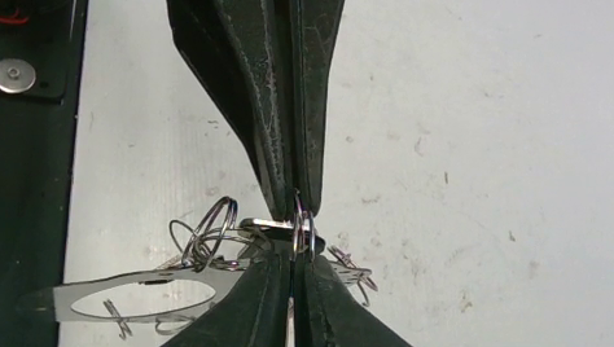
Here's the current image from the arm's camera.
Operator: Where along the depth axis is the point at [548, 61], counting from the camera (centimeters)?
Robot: about 68.8 centimeters
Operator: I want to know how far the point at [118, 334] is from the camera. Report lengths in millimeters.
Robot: about 397 millimeters
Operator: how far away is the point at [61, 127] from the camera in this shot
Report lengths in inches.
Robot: about 16.9 inches
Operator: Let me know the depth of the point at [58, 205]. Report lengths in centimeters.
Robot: about 41.0 centimeters
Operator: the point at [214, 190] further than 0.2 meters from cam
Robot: yes
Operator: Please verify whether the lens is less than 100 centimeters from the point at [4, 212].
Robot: yes
